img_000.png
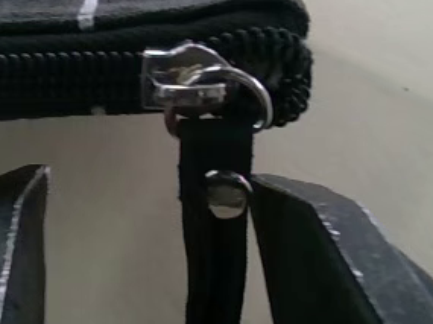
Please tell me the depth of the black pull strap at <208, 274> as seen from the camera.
90 mm
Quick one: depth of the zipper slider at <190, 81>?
87 mm
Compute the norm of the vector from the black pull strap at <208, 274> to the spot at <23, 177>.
31 mm
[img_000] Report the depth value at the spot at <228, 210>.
92 mm
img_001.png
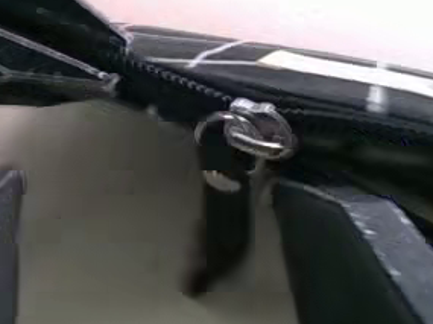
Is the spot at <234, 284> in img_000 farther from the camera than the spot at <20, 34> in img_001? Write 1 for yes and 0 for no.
0
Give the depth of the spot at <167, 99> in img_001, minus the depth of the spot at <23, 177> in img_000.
30 mm
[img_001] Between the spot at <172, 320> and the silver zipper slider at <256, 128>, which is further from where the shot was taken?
the spot at <172, 320>
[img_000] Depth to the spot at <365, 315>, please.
68 mm
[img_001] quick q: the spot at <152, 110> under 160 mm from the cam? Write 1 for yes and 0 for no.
1
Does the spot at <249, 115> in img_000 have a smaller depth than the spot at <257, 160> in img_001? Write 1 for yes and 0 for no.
1
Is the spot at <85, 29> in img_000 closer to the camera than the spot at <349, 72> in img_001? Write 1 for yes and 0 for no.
1
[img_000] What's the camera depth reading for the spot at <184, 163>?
93 mm
